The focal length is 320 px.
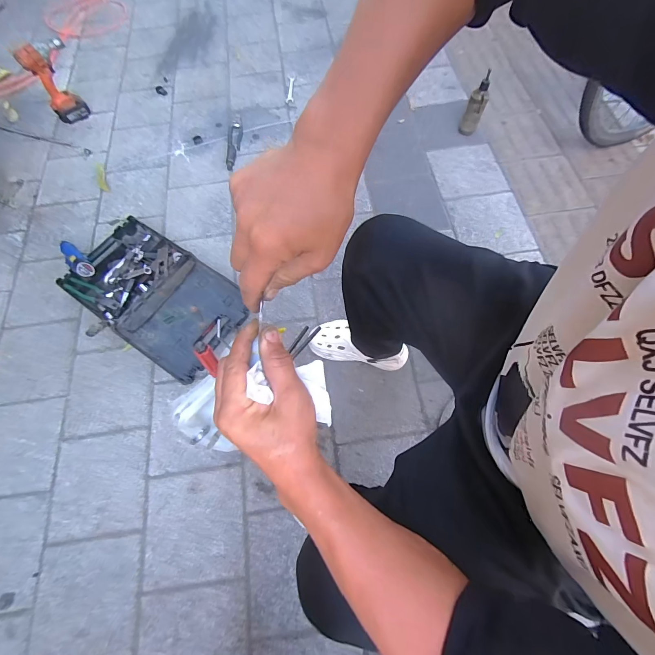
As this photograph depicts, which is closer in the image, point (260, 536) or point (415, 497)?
point (415, 497)

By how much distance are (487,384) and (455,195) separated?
916mm

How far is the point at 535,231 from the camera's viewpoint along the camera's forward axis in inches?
41.72

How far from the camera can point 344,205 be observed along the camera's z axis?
0.251 metres

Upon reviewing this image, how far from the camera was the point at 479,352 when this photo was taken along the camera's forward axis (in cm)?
44.1

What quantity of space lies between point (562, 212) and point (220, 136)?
1305 mm

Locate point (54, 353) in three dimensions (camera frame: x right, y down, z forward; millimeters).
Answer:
(-831, 79, 974)

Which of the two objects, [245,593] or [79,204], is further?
[79,204]

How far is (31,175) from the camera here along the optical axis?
1.232m

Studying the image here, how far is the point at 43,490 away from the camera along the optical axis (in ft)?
2.762

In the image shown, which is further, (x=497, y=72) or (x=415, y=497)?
(x=497, y=72)

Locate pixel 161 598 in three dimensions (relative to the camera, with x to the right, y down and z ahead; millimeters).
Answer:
(-390, 636, 749)

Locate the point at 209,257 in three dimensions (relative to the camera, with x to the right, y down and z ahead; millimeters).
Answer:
(-398, -236, 1074)

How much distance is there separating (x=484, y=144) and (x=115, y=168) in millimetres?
1419

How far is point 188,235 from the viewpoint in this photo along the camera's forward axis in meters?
1.120

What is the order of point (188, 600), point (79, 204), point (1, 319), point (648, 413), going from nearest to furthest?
point (648, 413) < point (188, 600) < point (1, 319) < point (79, 204)

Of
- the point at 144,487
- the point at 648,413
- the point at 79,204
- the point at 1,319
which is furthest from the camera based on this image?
the point at 79,204

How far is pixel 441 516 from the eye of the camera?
0.354m

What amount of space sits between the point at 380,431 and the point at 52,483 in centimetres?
88.4

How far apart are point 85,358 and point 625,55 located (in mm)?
1225

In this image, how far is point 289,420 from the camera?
0.278 m

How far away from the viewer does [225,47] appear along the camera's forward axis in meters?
1.479

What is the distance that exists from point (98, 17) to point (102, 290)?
5.119 ft
